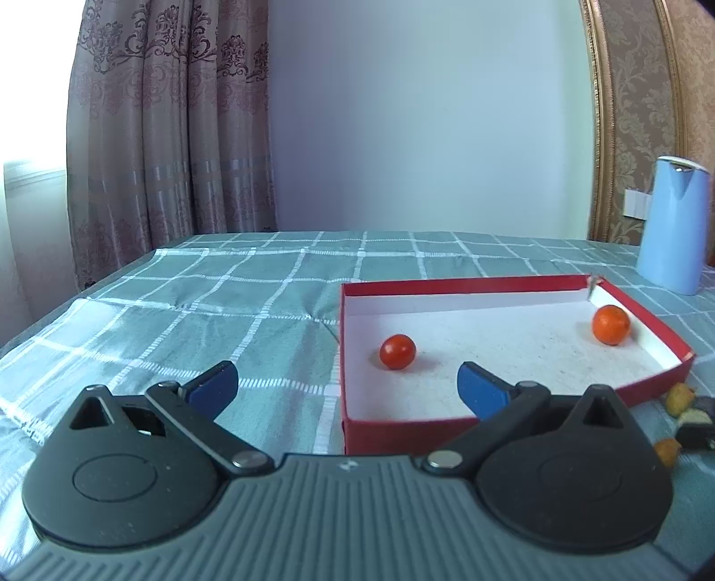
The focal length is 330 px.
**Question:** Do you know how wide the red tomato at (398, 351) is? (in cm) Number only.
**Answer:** 2.8

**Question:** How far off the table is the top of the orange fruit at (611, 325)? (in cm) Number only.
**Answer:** 3.5

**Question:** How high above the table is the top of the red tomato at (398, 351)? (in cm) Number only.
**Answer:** 2.4

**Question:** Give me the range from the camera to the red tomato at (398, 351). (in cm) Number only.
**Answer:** 24.9

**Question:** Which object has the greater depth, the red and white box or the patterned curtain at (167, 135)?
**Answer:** patterned curtain

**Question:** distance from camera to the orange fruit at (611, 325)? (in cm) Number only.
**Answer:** 25.0

